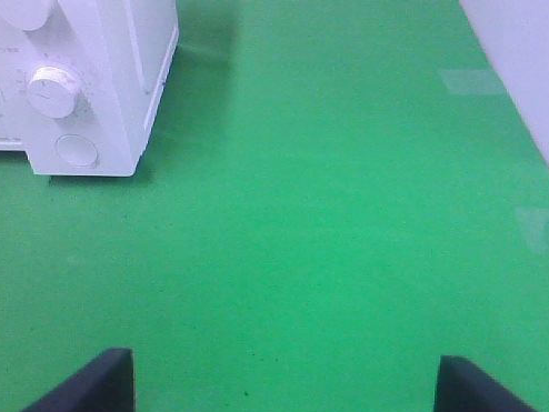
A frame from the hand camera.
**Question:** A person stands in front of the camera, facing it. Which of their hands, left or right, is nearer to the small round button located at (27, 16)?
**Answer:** right

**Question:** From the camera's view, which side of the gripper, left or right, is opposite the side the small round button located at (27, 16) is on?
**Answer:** right

